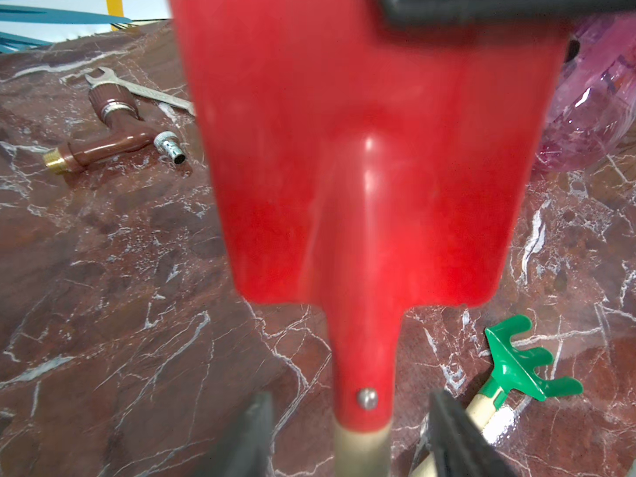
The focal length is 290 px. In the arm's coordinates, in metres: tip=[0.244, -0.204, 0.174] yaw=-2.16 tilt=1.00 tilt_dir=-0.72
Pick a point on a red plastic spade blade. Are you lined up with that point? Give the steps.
Red plastic spade blade: pixel (361, 156)
Spot straight below the gripper: (349, 402)
Error right in the image ~ -0.009 m (measured in the arm's xy plane; from this camera angle, the point appears right of the landing spot)
Error up in the image ~ 0.040 m
Image right, in the arm's axes = (cos(yaw), sin(yaw)) = (cos(-2.16), sin(-2.16)) = (-0.556, -0.831)
Image up, in the arm's axes = (-sin(yaw), cos(yaw)) = (0.831, -0.556)
Move = error right * image right + error up * image up = -0.009 * (-0.556, -0.831) + 0.040 * (0.831, -0.556) = (0.038, -0.015) m
Goal = tip + move = (0.244, -0.204) + (0.038, -0.015) = (0.282, -0.219) m
Length of the move = sqrt(0.038**2 + (-0.015)**2) = 0.041 m
Lined up (within 0.02 m)? 0.041 >= 0.02, so no
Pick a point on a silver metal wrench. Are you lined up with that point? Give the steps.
Silver metal wrench: pixel (142, 90)
Spot straight below the gripper: (349, 402)
Error right in the image ~ -0.218 m
Error up in the image ~ 0.312 m
Image right, in the arm's axes = (cos(yaw), sin(yaw)) = (cos(-2.16), sin(-2.16)) = (-0.556, -0.831)
Image up, in the arm's axes = (-sin(yaw), cos(yaw)) = (0.831, -0.556)
Move = error right * image right + error up * image up = -0.218 * (-0.556, -0.831) + 0.312 * (0.831, -0.556) = (0.380, 0.008) m
Goal = tip + move = (0.244, -0.204) + (0.380, 0.008) = (0.624, -0.196) m
Length of the move = sqrt(0.380**2 + 0.008**2) = 0.380 m
Lined up (within 0.02 m)? 0.380 >= 0.02, so no
